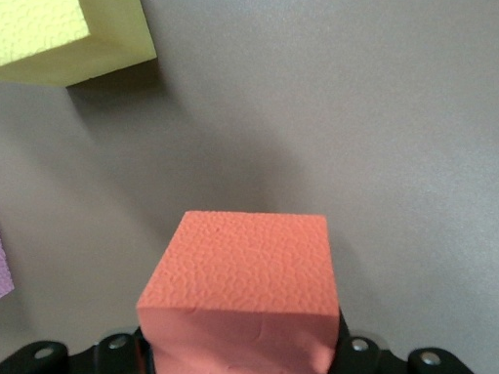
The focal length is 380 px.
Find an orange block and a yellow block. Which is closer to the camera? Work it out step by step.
Orange block: at (237, 306), depth ~ 10.6 cm
Yellow block: at (51, 13), depth ~ 14.6 cm
Depths: 10.6 < 14.6
Answer: orange block
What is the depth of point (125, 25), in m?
0.180
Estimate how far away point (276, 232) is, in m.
0.140
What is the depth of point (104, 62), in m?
0.191
